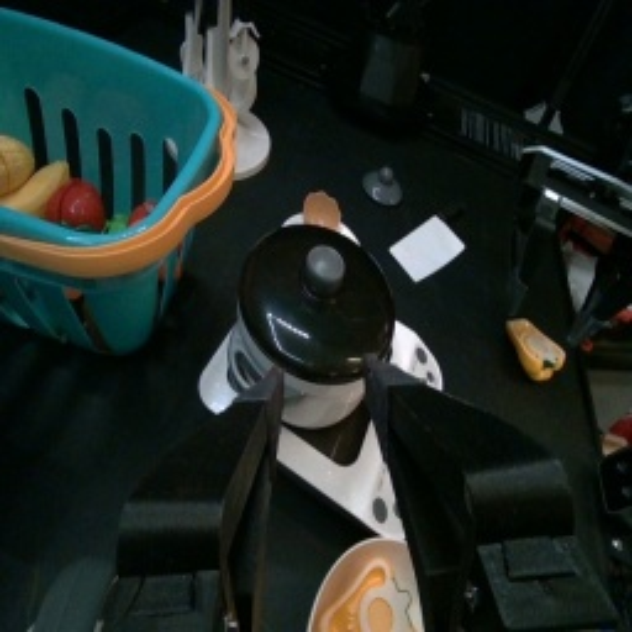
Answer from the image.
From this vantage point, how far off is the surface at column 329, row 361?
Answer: 224 millimeters
